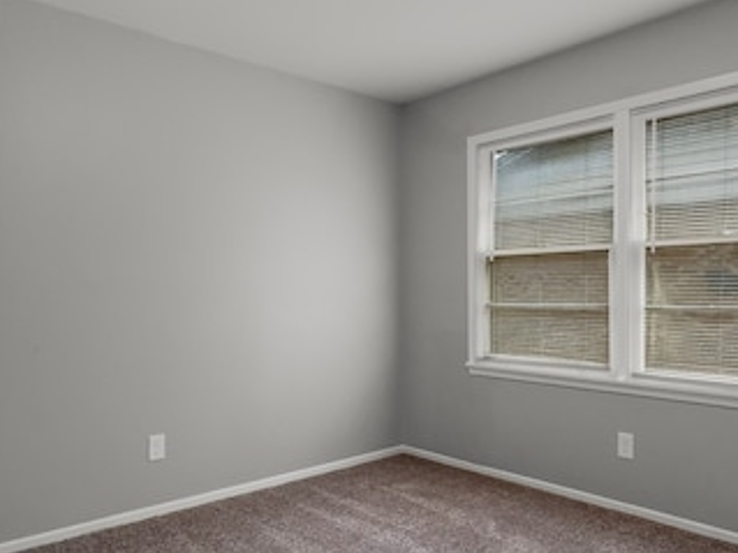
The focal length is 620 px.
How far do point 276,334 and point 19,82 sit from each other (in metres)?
1.82

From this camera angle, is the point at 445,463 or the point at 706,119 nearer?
the point at 706,119

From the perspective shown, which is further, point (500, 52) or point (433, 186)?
point (433, 186)

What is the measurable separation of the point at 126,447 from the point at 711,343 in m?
2.99

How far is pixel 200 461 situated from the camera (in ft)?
11.4

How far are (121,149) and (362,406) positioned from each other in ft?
7.19

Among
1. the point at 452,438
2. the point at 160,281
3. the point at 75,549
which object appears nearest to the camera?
the point at 75,549

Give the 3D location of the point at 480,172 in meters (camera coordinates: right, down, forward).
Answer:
(0.73, -0.66, 4.02)

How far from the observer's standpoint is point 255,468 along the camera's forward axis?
12.2 feet

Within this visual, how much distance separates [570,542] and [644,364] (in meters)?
1.02

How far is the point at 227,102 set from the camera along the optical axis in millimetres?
3664

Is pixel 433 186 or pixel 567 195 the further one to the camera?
pixel 433 186

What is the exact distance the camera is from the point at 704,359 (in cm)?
299

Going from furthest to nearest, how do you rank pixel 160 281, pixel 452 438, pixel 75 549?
pixel 452 438 > pixel 160 281 > pixel 75 549

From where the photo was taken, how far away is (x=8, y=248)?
2913 millimetres

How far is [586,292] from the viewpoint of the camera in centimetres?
351

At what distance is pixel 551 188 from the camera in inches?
146

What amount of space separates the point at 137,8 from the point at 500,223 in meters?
2.35

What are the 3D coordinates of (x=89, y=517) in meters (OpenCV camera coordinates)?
(-1.37, 1.19, 3.09)

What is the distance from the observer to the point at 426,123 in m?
4.35

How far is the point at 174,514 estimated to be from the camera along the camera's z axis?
3286 millimetres

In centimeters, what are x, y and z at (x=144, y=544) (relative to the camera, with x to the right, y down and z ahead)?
(-103, 125, 290)

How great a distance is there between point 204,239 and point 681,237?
2539mm
